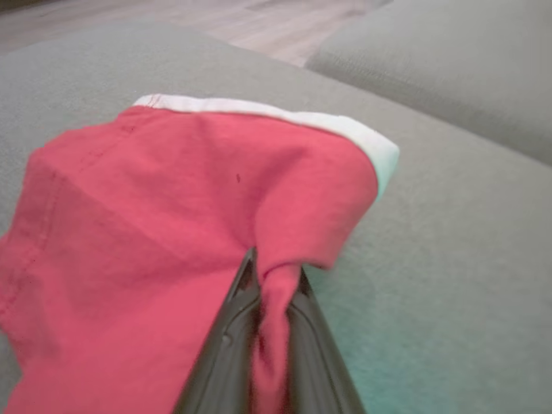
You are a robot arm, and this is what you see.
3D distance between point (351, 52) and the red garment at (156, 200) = 489 millimeters
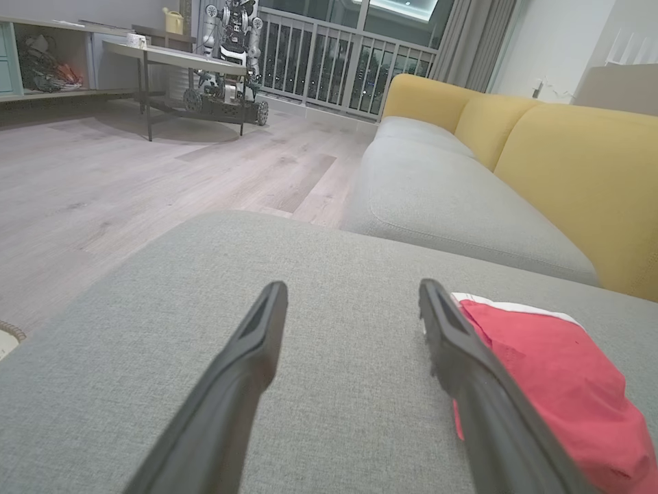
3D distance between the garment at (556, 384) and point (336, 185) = 1651 millimeters
